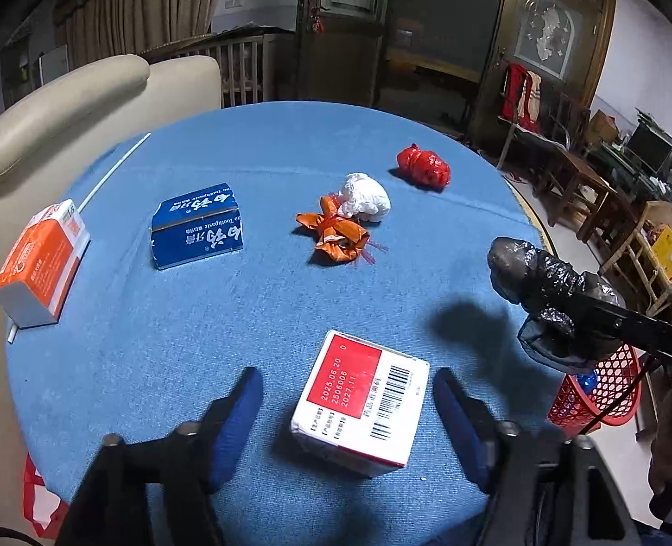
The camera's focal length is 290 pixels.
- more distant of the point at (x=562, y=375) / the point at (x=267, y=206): The point at (x=267, y=206)
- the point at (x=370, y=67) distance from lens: 1888 mm
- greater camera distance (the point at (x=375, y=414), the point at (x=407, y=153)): The point at (x=407, y=153)
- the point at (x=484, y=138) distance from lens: 2190 mm
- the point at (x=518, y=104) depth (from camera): 1705 mm
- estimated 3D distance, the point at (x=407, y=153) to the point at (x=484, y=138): 2482 mm
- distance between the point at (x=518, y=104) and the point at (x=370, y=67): 1260 mm
